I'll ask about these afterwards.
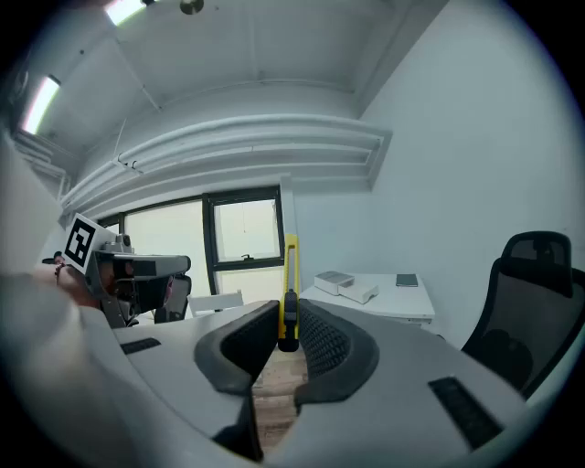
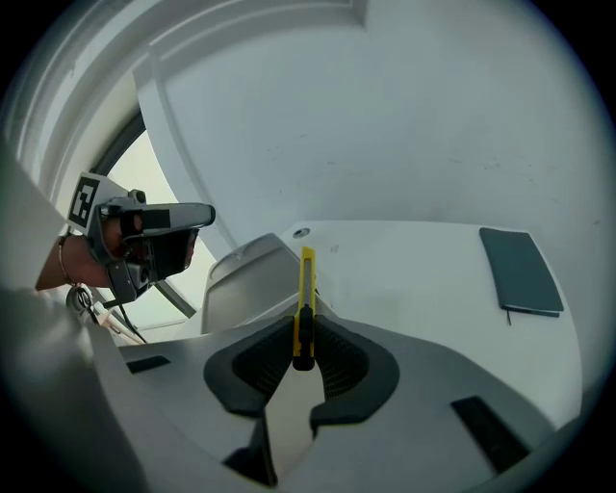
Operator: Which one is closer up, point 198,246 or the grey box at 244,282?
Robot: The grey box at 244,282 is closest.
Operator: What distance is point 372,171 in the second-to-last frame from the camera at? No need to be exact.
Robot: That's 1.4 m.
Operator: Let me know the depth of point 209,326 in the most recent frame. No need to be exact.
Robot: 0.2 m, roughly.
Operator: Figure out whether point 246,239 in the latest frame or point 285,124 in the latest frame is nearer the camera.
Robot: Point 285,124 in the latest frame is in front.
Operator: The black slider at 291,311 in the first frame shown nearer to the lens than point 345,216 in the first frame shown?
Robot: Yes.
